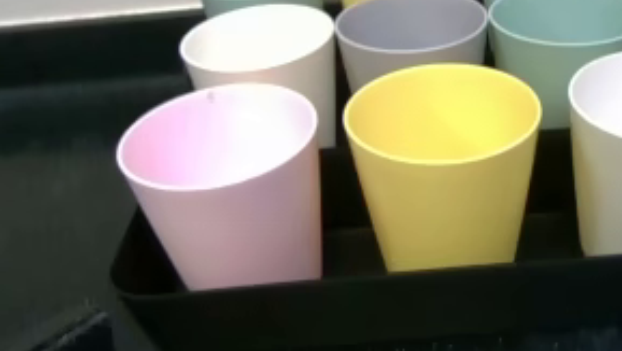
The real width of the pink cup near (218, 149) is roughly 6.6 cm.
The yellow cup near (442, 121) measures 6.6 cm across.
